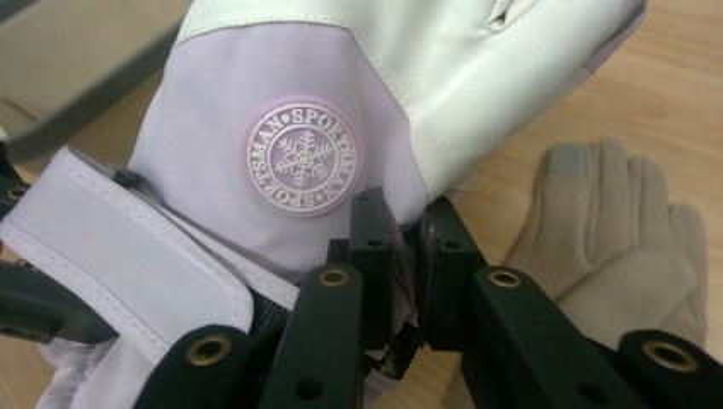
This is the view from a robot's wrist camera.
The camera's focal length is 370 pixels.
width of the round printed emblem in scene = 26 millimetres
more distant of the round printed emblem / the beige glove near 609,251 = the beige glove
